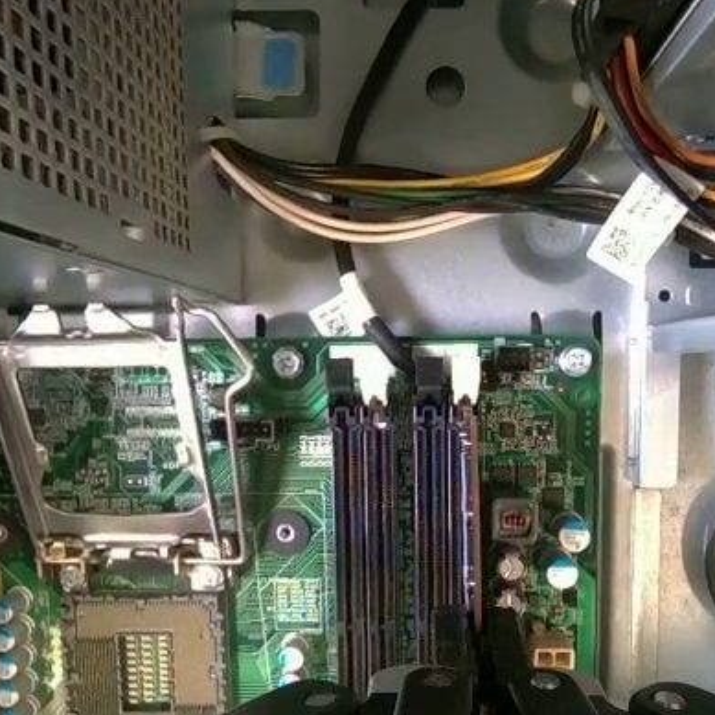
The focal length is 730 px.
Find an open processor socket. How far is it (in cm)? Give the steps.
Location: (140, 664)
Edge pixels: (71, 673), (223, 670)
Size in pixels = √((223 - 71)² + (673 - 670)²) = 152 px
True size ≈ 4.0 cm
Distance from the camera = focal length × true size / size in pixels = 730 × 4.0 / 152 = 19.2 cm
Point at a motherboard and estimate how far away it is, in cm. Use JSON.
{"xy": [544, 443], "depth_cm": 18.4}
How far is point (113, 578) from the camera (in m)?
0.19
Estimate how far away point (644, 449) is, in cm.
18.9
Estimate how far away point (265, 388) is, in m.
0.18
